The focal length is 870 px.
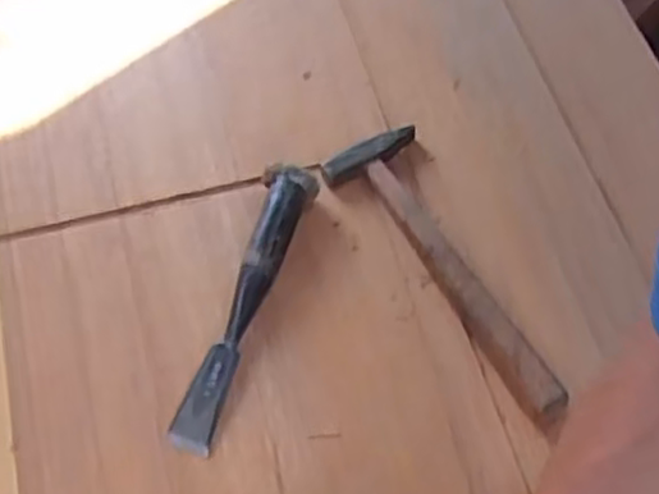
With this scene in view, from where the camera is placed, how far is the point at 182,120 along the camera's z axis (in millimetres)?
781

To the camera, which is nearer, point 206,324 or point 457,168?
point 206,324

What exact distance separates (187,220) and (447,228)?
0.219m

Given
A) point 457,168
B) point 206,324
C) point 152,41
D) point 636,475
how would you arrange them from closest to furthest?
point 636,475 → point 206,324 → point 457,168 → point 152,41

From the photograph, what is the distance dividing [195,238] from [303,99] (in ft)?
0.557

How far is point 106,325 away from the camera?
69.4cm

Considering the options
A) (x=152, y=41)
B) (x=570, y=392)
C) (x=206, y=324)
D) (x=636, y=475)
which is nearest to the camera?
(x=636, y=475)

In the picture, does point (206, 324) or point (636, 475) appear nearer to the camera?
point (636, 475)

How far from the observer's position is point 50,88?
0.835 m

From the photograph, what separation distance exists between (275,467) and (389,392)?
0.335 feet

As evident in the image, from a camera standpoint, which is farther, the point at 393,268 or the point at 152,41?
the point at 152,41

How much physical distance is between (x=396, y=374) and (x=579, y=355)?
0.139m

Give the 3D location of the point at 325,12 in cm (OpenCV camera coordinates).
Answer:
(-0.4, -23.4, 87.0)

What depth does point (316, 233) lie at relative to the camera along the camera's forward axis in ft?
2.399

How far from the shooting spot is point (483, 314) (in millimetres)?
665

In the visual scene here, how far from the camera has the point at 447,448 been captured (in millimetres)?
641

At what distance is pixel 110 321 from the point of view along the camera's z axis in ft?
2.285

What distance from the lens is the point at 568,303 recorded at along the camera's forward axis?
67.9cm

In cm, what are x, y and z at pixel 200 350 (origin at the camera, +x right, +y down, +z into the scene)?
(-10.0, 8.0, 68.4)

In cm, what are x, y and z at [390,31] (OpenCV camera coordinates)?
(5.9, -20.8, 84.0)

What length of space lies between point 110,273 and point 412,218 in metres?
0.250

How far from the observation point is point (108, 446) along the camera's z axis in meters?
0.647

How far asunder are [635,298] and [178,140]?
40.9 centimetres
